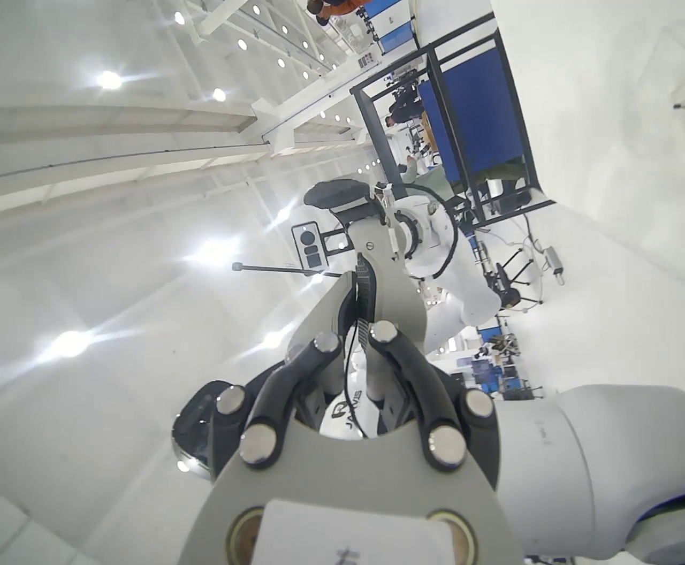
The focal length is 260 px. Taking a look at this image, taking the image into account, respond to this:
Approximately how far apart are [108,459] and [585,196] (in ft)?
15.759

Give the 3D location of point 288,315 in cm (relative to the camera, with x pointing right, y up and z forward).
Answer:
(-122.5, -90.5, 494.5)

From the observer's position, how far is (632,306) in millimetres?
1457

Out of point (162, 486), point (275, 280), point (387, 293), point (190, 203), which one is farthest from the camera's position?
point (275, 280)

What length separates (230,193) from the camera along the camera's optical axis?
4.581 meters

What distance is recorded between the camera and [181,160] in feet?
12.158

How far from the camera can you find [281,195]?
5.380m

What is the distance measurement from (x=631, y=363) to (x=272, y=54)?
7.339m

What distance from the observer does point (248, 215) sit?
4746mm

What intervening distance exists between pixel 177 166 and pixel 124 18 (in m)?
2.029

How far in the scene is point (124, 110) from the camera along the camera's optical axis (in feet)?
10.043

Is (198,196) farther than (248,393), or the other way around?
(198,196)

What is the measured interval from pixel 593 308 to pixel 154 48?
6074 mm

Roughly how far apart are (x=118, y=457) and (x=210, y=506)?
4.637 meters

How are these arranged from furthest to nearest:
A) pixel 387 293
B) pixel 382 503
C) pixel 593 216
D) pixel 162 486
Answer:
pixel 162 486
pixel 593 216
pixel 387 293
pixel 382 503

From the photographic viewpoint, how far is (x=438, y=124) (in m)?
1.485

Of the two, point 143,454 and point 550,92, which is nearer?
point 550,92

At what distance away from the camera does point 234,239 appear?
14.631ft

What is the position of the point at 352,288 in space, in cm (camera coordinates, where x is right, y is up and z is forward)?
(0.1, -0.8, 11.5)

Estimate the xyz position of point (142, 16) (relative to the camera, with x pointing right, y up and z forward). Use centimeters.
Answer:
(-302.5, 358.9, 316.6)

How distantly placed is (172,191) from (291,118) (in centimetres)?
272.8

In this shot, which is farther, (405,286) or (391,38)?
(391,38)

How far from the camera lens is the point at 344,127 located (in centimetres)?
676.4
